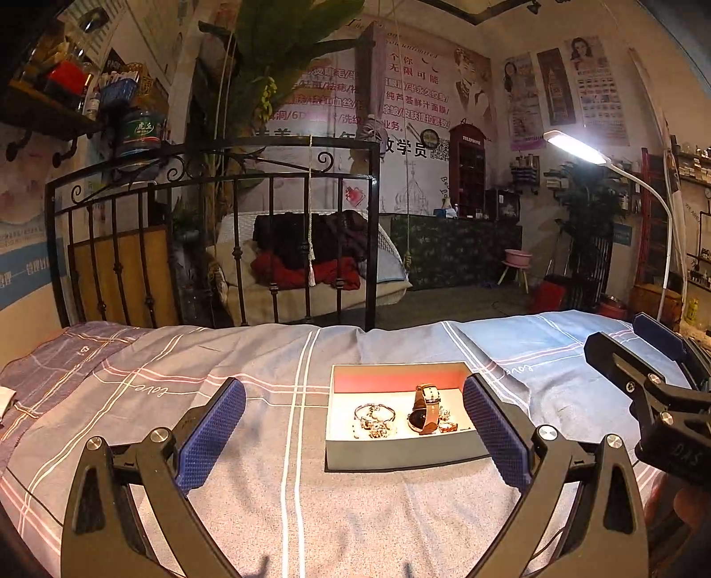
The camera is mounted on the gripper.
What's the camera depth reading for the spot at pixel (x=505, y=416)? Somewhere near 7.6 centimetres.
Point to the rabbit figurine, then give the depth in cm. No rabbit figurine in view, so I can't say.
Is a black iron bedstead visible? yes
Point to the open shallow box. (x=400, y=454)
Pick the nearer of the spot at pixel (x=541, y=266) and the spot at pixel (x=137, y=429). The spot at pixel (x=137, y=429) is closest.
